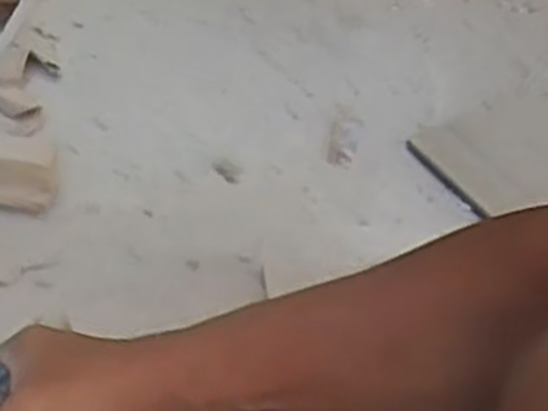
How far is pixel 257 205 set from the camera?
3.104 feet

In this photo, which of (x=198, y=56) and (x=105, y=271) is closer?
(x=105, y=271)

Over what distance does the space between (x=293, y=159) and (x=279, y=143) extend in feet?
0.098

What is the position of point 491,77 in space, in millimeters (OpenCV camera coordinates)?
(247, -148, 1152)

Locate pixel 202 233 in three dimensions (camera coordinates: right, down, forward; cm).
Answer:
(-6.9, 2.7, 91.4)

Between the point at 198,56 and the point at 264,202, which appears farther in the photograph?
the point at 198,56

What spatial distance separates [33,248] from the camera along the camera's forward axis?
865mm

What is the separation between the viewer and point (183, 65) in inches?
43.39

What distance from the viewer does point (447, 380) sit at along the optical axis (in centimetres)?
42.9

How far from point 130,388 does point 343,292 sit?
0.107m

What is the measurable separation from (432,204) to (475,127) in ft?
0.494

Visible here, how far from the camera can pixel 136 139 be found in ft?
3.278

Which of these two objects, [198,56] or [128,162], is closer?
[128,162]

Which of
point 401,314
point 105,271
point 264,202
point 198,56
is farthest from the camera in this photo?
point 198,56

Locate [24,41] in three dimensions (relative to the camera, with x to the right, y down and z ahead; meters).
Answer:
(-0.295, -0.194, 1.116)

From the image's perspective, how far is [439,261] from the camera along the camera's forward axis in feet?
1.430

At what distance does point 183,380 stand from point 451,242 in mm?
135

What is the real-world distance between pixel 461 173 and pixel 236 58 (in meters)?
0.286

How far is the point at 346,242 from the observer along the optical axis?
3.068 ft

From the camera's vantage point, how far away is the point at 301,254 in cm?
92.2

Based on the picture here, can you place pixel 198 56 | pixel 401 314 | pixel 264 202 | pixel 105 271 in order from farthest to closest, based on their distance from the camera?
pixel 198 56, pixel 264 202, pixel 105 271, pixel 401 314

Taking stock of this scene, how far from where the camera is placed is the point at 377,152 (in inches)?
40.81

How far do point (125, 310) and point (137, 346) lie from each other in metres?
0.390
